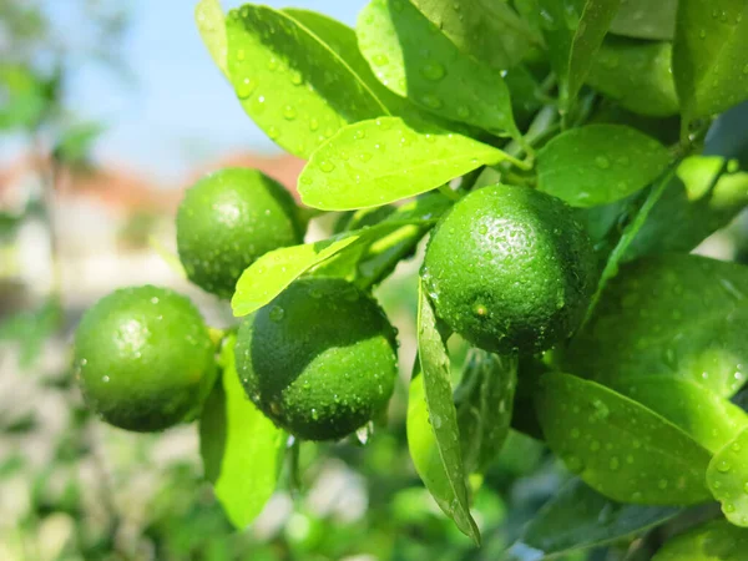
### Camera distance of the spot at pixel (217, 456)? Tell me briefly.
Estimated at 33.7 cm.

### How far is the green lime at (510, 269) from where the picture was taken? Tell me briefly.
Around 26.9 cm.

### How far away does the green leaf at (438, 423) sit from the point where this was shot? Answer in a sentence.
Its depth is about 25.6 cm.

